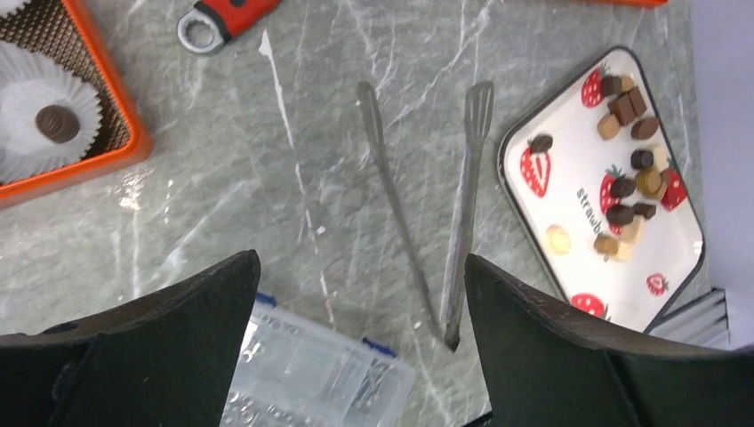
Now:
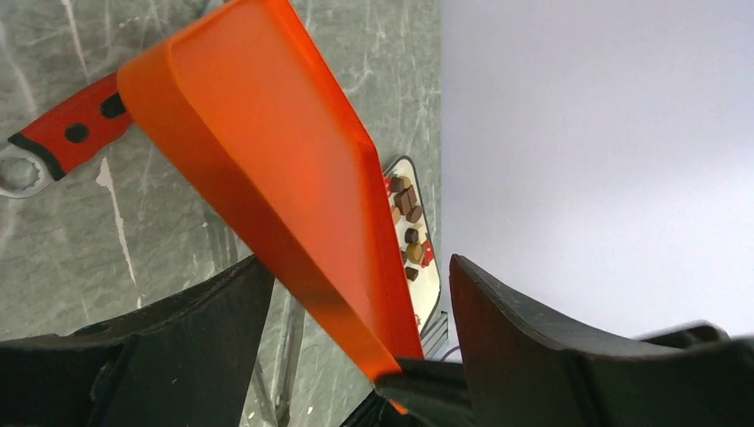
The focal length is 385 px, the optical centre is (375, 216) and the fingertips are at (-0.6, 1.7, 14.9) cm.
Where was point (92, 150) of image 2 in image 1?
[252, 17]
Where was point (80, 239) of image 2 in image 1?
[247, 100]
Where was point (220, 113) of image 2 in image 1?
out of view
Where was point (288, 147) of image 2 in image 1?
out of view
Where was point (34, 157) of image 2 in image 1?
[209, 19]
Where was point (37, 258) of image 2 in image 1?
[217, 110]
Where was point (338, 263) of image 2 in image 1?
out of view
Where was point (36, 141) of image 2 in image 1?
[209, 5]
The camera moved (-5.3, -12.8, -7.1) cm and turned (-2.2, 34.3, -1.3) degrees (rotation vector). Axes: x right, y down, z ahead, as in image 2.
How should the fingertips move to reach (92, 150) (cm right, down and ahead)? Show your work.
Same point in image 1: (252, 17)
Lens distortion: small
Without the rotation = (252, 17) rotated by (2.2, -34.3, 1.3) degrees = (-120, -128)
Shift in y = -128 - 150 = -278 px
Pixels from centre = -128 - 216 = -344 px
Depth = (focal length * move down - pixels from centre * move ahead) / shift = (385 * (-12.8) - (-344) * (-7.1)) / (-278) = (-4928 - 2442.4) / (-278) = -7370.4 / (-278) = 26.5 cm
Right of the camera ~ -19.8 cm
Down from the camera ~ -4.6 cm
From the fingertips = (right, down, depth) - fingertips = (-19.8, -4.6, 26.5) - (-0.6, 1.7, 14.9) = (-19.2, -6.3, 11.6) cm
If I closed now, would that point be between the fingertips? no
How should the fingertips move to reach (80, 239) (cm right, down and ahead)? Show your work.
Same point in image 1: (247, 100)
Lens distortion: small
Without the rotation = (247, 100) rotated by (2.2, -34.3, 1.3) degrees = (-132, 4)
Shift in y = 4 - 239 = -235 px
Pixels from centre = 4 - 216 = -212 px
Depth = (focal length * move down - pixels from centre * move ahead) / shift = (385 * (-12.8) - (-212) * (-7.1)) / (-235) = (-4928 - 1505.2) / (-235) = -6433.2 / (-235) = 27.4 cm
Right of the camera ~ -21.3 cm
Down from the camera ~ 1.7 cm
From the fingertips = (right, down, depth) - fingertips = (-21.3, 1.7, 27.4) - (-0.6, 1.7, 14.9) = (-20.7, 0.0, 12.5) cm
If I closed now, would that point be between the fingertips? no
